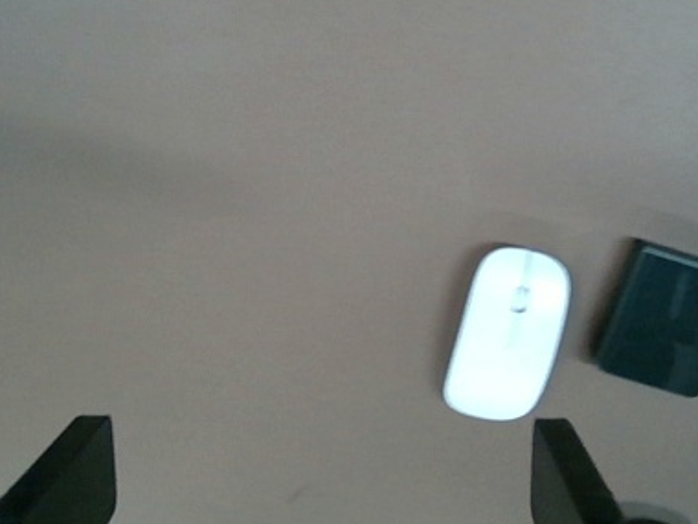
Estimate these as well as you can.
| required jaw opening for the mouse (mm) | 58 |
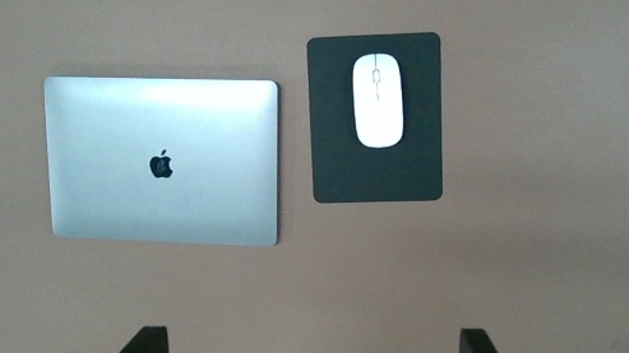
| required jaw opening for the white mouse (mm) | 58 |
